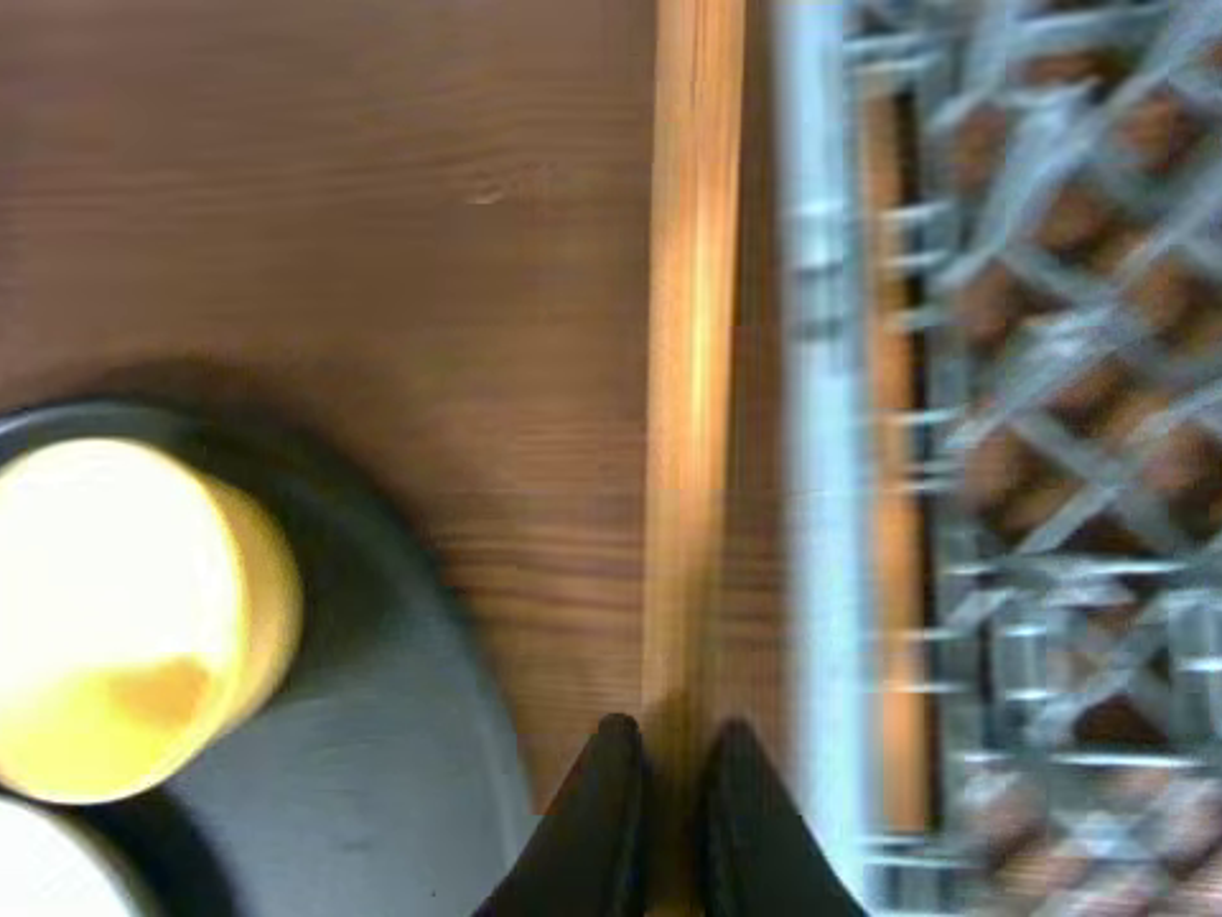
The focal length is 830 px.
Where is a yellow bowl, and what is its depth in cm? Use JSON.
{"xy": [115, 584], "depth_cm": 31.8}
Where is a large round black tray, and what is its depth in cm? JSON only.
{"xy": [350, 811], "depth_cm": 29.8}
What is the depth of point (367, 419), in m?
0.32
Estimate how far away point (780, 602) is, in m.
0.28
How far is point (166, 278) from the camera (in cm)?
34.6
